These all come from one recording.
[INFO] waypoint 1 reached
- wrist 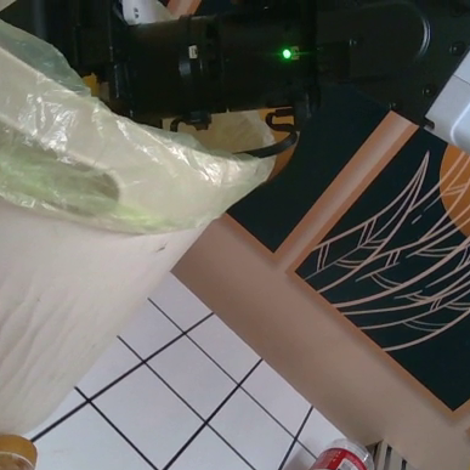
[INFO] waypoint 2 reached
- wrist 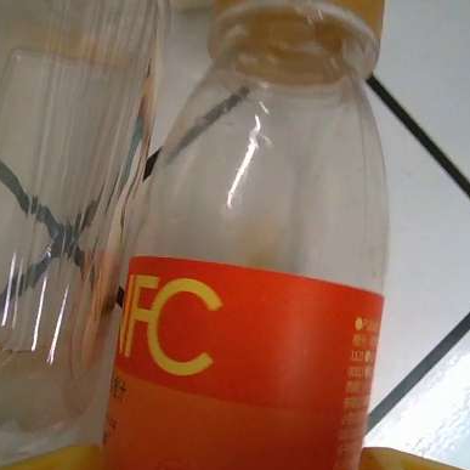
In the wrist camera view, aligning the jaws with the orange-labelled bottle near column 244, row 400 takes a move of 0 cm to the right and 2 cm up.
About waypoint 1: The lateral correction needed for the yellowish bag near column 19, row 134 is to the left.
